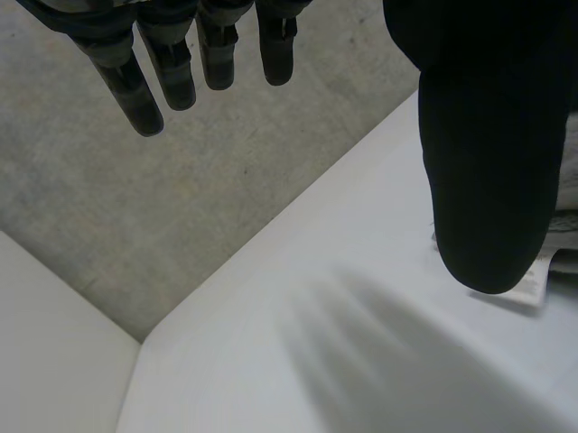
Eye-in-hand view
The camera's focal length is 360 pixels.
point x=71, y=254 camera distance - 60.7 centimeters
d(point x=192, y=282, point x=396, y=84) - 54.8 centimeters
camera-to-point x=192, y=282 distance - 66.6 centimeters
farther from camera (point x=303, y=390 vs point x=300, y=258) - Point x=300, y=258
